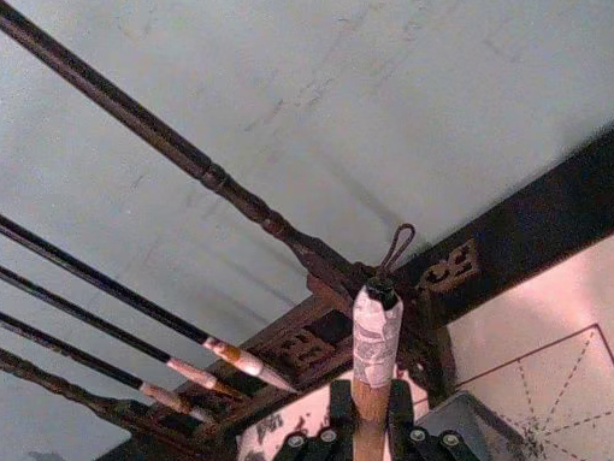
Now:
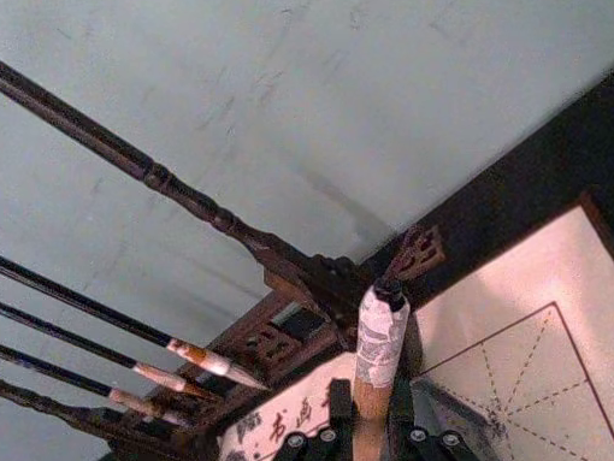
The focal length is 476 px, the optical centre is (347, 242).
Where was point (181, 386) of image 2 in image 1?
[211, 384]
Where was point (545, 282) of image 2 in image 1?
[587, 303]
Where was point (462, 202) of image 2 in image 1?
[500, 218]
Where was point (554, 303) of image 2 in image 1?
[596, 325]
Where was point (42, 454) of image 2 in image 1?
[56, 440]
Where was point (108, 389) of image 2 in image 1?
[140, 382]
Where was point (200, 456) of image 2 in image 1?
[219, 455]
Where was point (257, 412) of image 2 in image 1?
[278, 413]
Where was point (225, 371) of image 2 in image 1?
[258, 371]
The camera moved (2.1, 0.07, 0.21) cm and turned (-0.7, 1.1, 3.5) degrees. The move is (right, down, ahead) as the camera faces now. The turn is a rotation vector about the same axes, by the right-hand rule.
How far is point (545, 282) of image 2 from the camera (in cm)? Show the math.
In image 1: (587, 303)
Lens distortion: small
Without the rotation = (587, 303) rotated by (0.7, -1.1, -3.5) degrees = (578, 282)
Shift in x = 578 - 545 = 33 px
Pixels from centre = 578 - 347 = 231 px
Depth = (focal length * move right - pixels from centre * move ahead) / shift = (476 * 2.1 - 231 * 0.21) / 33 = (999.6 - 48.51) / 33 = 951.09 / 33 = 28.8 cm
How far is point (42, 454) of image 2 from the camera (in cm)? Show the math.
In image 1: (56, 440)
Lens distortion: small
Without the rotation = (56, 440) rotated by (0.7, -1.1, -3.5) degrees = (57, 453)
Shift in x = 57 - 42 = 15 px
Pixels from centre = 57 - 347 = -290 px
Depth = (focal length * move right - pixels from centre * move ahead) / shift = (476 * 2.1 - (-290) * 0.21) / 15 = (999.6 - (-60.9)) / 15 = 1060.5 / 15 = 70.7 cm
